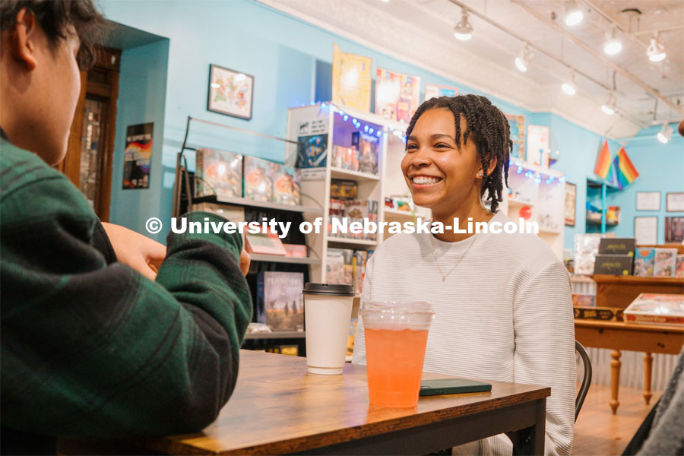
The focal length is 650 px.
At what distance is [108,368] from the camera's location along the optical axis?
1.95 ft

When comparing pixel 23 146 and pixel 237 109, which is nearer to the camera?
pixel 23 146

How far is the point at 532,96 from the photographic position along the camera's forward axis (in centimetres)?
800

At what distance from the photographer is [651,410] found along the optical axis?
0.75m

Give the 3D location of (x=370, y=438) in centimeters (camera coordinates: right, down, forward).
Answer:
(3, 24, 75)

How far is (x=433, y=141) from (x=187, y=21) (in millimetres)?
2945

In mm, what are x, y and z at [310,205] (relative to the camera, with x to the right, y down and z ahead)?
(-222, -158, 4562)

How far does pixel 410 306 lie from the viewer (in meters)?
0.87

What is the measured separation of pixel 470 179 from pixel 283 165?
290 cm

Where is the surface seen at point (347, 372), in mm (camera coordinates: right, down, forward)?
(10, 262, 1181)

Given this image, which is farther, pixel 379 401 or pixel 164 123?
pixel 164 123

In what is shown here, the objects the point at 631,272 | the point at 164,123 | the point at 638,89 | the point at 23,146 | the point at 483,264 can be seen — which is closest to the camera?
the point at 23,146

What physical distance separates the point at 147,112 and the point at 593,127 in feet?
23.3

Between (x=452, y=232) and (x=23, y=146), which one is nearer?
(x=23, y=146)

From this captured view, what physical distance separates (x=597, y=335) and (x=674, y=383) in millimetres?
3745

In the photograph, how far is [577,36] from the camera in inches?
264

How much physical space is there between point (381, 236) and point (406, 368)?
4.11 metres

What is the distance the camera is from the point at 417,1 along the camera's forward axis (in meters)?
5.59

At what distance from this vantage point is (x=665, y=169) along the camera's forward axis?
9.91m

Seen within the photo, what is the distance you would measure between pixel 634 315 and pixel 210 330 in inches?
152

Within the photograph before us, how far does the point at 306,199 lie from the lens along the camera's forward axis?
181 inches

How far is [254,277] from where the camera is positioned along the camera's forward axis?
4328mm

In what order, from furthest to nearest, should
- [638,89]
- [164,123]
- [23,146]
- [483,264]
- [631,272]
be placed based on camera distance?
[638,89], [631,272], [164,123], [483,264], [23,146]
